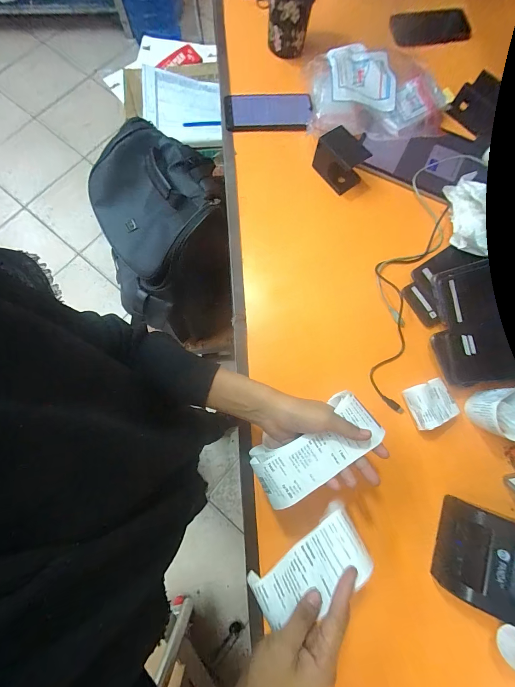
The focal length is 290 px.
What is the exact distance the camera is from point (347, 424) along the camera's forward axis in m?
0.30

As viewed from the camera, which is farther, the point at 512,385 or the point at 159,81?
the point at 159,81

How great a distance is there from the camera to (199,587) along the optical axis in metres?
1.07

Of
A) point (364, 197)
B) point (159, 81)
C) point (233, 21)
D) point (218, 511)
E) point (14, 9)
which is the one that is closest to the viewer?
point (364, 197)

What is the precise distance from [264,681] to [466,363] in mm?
429

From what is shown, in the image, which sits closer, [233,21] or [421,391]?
[421,391]

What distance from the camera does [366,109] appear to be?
20.27 inches

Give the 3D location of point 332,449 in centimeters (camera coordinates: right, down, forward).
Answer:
(7.9, 11.3, 30.9)

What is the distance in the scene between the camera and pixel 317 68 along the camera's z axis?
1.705 feet

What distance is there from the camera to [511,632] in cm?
35.6

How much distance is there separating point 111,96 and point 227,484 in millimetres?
1892

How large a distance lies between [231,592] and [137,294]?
1.16 m

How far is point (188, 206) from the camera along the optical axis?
55.7 centimetres

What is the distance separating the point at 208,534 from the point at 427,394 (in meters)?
1.04

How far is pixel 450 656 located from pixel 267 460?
0.39 meters

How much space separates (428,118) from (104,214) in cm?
65.7

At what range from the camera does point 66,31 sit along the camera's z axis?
5.066 ft

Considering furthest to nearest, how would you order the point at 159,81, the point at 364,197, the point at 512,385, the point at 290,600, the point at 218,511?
the point at 218,511 > the point at 159,81 > the point at 364,197 > the point at 512,385 > the point at 290,600

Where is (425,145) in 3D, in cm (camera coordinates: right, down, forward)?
(31.5, -37.2, 54.5)

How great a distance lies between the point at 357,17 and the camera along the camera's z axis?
688 millimetres

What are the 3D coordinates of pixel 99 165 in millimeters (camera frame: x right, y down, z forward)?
(-321, -361, 589)

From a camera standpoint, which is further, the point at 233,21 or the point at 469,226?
the point at 233,21

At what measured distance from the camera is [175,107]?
0.77 m
